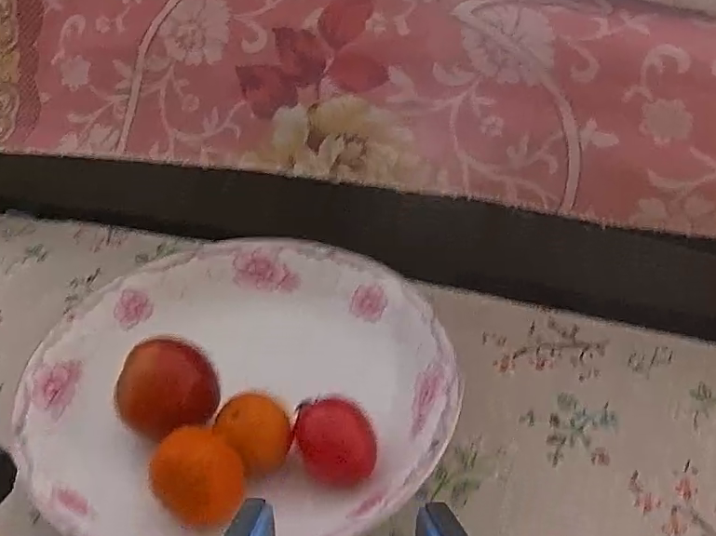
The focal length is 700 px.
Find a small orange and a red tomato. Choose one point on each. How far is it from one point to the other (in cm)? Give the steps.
Small orange: pixel (250, 422), depth ~ 25.4 cm
Red tomato: pixel (333, 431), depth ~ 25.0 cm
Difference in the image plane ~ 3.1 cm
Depth difference = 25.4 - 25.0 = 0.4 cm
Distance = sqrt(difference in the image plane**2 + depth difference**2) = sqrt(3.1**2 + 0.4**2) = 3.1 cm
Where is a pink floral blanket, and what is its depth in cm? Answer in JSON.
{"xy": [137, 44], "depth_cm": 34.6}
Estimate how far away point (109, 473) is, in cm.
26.6
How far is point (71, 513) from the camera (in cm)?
23.2
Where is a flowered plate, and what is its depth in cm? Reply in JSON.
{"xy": [291, 321], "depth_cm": 32.5}
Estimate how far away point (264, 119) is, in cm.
34.0
